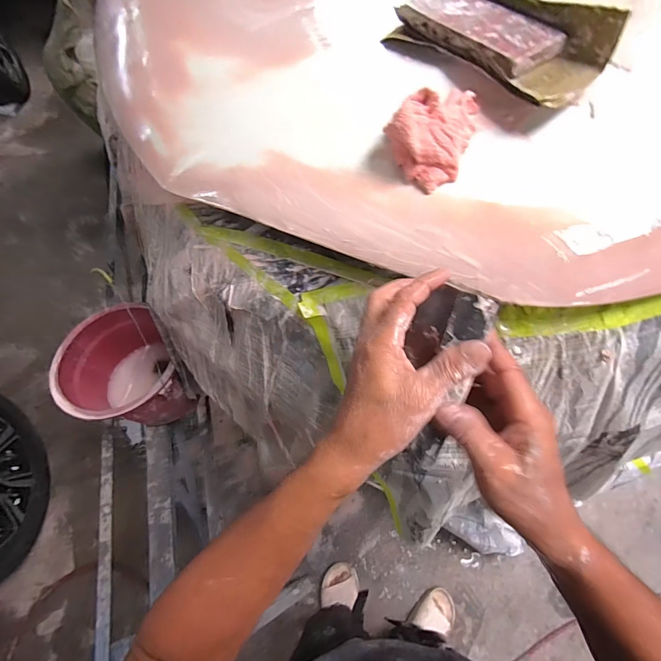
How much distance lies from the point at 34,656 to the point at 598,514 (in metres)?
1.824

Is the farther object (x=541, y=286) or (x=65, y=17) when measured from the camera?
(x=65, y=17)

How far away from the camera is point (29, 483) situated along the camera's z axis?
1344 millimetres

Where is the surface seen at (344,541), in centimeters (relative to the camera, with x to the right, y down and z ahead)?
(5.6, 71.7, 124.3)

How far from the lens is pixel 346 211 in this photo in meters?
0.379

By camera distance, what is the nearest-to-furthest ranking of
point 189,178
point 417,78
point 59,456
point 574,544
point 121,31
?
point 574,544, point 417,78, point 189,178, point 121,31, point 59,456

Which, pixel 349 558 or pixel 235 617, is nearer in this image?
pixel 235 617

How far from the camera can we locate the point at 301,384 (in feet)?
1.665

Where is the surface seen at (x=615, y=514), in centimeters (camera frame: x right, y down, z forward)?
(101.0, 65.1, 118.6)

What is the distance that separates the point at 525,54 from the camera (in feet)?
1.127

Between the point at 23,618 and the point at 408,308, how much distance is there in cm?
160.4

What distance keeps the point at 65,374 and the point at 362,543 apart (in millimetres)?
1010

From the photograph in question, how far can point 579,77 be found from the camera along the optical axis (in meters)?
0.342

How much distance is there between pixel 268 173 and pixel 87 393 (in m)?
0.780

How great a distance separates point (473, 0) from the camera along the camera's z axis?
401mm

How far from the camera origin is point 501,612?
1085mm

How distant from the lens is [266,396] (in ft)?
1.853

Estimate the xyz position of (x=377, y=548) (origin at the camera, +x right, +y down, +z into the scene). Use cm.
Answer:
(16.6, 74.1, 123.2)

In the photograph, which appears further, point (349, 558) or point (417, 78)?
point (349, 558)

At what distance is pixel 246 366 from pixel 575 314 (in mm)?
442

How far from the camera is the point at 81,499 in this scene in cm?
144.1

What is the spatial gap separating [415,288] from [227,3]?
53.6cm

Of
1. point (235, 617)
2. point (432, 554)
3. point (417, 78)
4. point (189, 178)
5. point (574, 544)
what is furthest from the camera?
point (432, 554)
